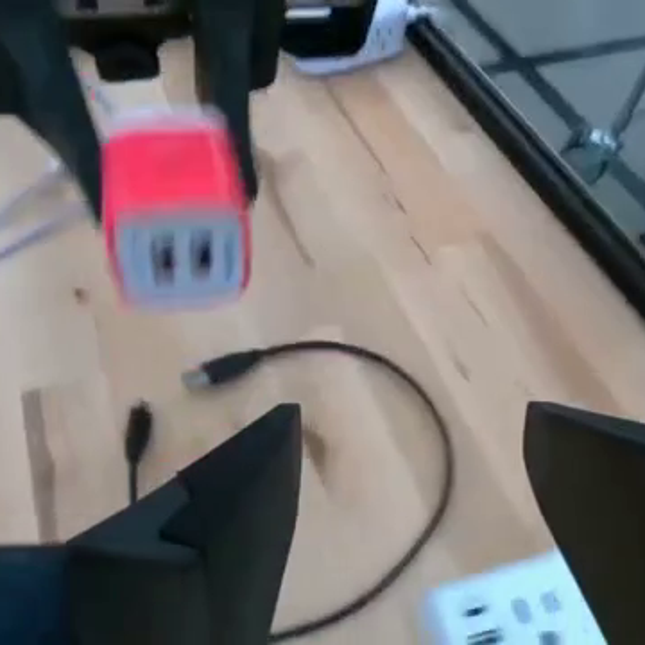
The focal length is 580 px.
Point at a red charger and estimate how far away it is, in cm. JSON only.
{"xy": [176, 205], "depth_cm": 12.6}
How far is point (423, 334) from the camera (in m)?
0.351
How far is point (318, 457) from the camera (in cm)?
30.1
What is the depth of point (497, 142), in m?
0.457
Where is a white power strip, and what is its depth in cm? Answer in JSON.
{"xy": [518, 606], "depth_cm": 23.1}
